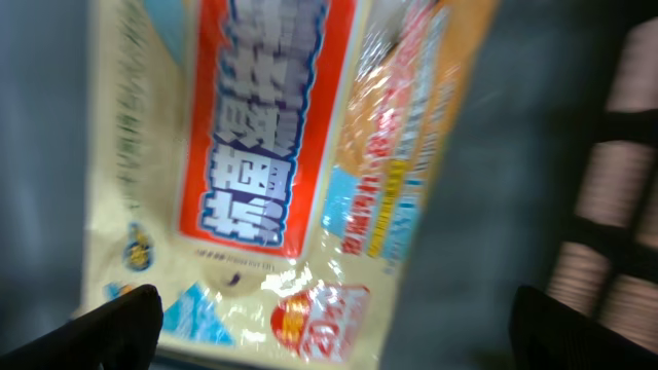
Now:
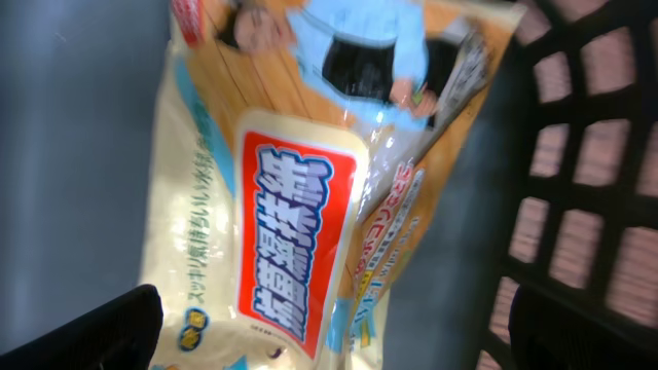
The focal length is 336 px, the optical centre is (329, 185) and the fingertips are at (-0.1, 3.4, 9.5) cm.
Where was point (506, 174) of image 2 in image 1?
[599, 2]
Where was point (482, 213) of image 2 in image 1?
[570, 62]
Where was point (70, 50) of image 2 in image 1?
out of view
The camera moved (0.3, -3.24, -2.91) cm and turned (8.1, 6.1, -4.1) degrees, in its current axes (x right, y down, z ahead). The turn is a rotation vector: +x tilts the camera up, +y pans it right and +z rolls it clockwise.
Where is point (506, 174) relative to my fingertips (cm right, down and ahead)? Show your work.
In image 1: (599, 2)
Lens distortion: small
With the camera's turn undone = (599, 2) rotated by (-8.1, -6.1, 4.1) degrees = (541, 86)
Disparity in y = 86 − 174 = -88 px
Pixels from centre = 86 − 185 = -99 px
Depth = (focal length × move down − pixels from centre × move ahead) ÷ disparity = (336 × (-3.24) − (-99) × (-2.91)) ÷ (-88) = (-1088.64 − 288.09) ÷ (-88) = -1376.73 ÷ (-88) = 15.6 cm
Right of the camera = (x − centre x) × depth ÷ focal length = (506 − 329) × 15.6 ÷ 336 = 8.2 cm
Down from the camera = (y − centre y) × depth ÷ focal length = (174 − 185) × 15.6 ÷ 336 = -0.5 cm
Offset = (right, down, depth) − fingertips = (8.2, -0.5, 15.6) − (-0.1, 3.4, 9.5) = (8.3, -3.9, 6.1) cm
Between the fingers? no
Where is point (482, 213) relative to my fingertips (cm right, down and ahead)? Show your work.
In image 1: (570, 62)
Lens distortion: small
With the camera's turn undone = (570, 62) rotated by (-8.1, -6.1, 4.1) degrees = (518, 134)
Disparity in y = 134 − 213 = -79 px
Pixels from centre = 134 − 185 = -51 px
Depth = (focal length × move down − pixels from centre × move ahead) ÷ disparity = (336 × (-3.24) − (-51) × (-2.91)) ÷ (-79) = (-1088.64 − 148.41) ÷ (-79) = -1237.05 ÷ (-79) = 15.7 cm
Right of the camera = (x − centre x) × depth ÷ focal length = (482 − 329) × 15.7 ÷ 336 = 7.1 cm
Down from the camera = (y − centre y) × depth ÷ focal length = (213 − 185) × 15.7 ÷ 336 = 1.3 cm
Offset = (right, down, depth) − fingertips = (7.1, 1.3, 15.7) − (-0.1, 3.4, 9.5) = (7.2, -2.1, 6.2) cm
Between the fingers? no
